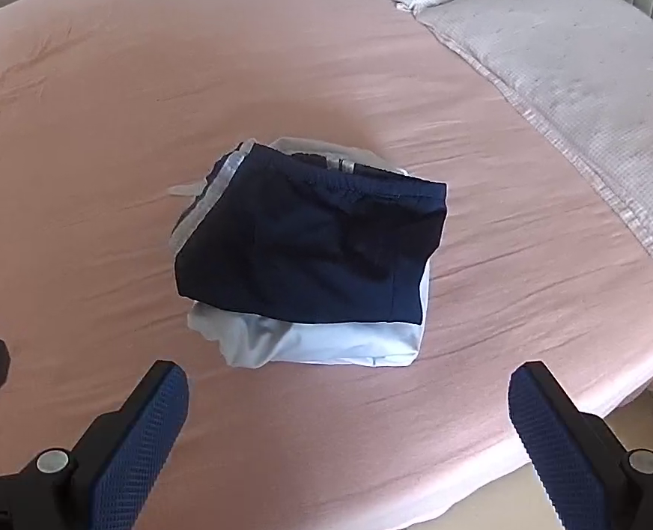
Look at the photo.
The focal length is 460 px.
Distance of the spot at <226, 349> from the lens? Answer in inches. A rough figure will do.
About 12 inches.

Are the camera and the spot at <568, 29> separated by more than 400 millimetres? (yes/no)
Yes.

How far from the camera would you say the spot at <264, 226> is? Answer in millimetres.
About 308 millimetres.

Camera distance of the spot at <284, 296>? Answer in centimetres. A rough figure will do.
About 30 centimetres.

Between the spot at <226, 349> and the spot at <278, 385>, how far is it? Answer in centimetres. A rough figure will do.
About 8 centimetres.

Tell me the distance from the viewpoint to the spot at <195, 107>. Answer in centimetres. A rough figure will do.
About 61 centimetres.

